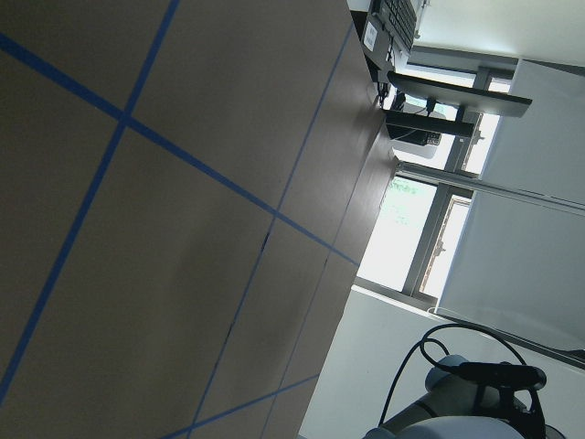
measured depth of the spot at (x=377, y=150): 47.7 in
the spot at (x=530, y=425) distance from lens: 17.6 in
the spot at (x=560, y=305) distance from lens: 94.1 in
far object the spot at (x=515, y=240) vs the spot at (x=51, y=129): the spot at (x=515, y=240)
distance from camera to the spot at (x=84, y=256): 16.1 in
